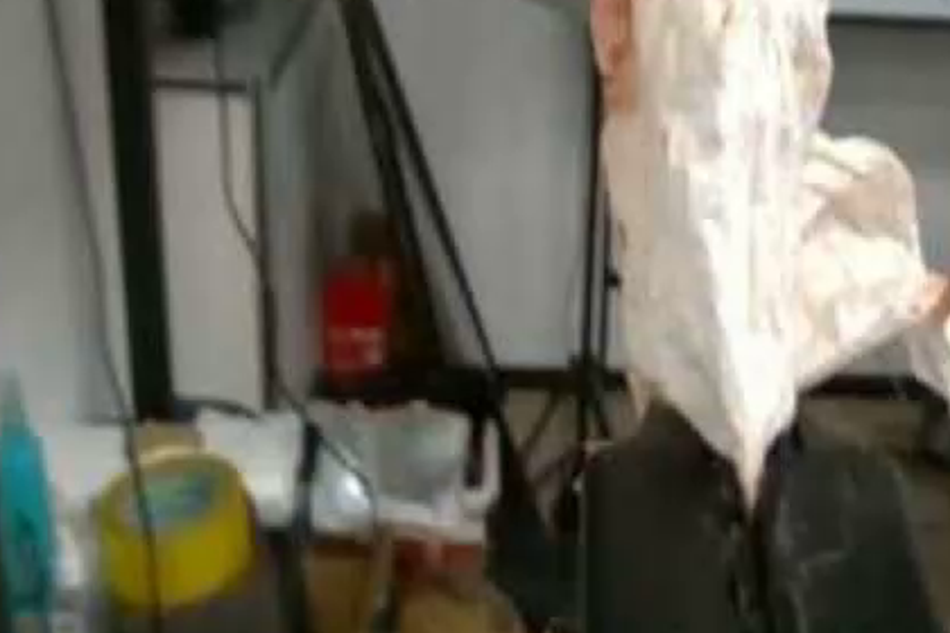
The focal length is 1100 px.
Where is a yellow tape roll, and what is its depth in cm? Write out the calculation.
Position in the image: (191, 489)
Edges: (166, 454), (184, 604)
Apparent span = √((184 − 166)² + (604 − 454)²) = 151 px
Actual span ≈ 12.5 cm
Distance = focal length × actual span / apparent span = 1100 × 12.5 / 151 = 91.1 cm
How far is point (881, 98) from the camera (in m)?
2.871
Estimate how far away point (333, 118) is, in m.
2.681
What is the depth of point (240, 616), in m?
0.942
